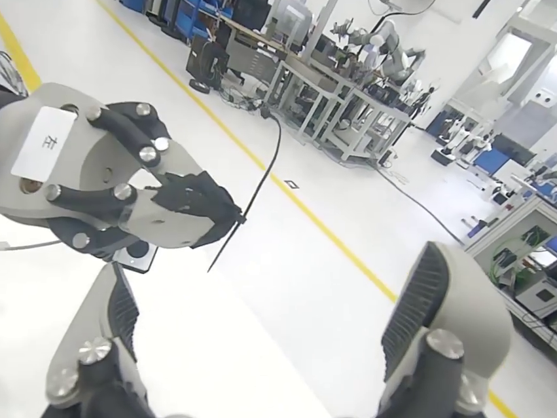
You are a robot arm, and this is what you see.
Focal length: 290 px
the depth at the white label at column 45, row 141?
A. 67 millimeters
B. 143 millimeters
B.
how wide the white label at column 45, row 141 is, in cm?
1.7 centimeters.
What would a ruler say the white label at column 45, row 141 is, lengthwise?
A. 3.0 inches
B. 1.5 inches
B.
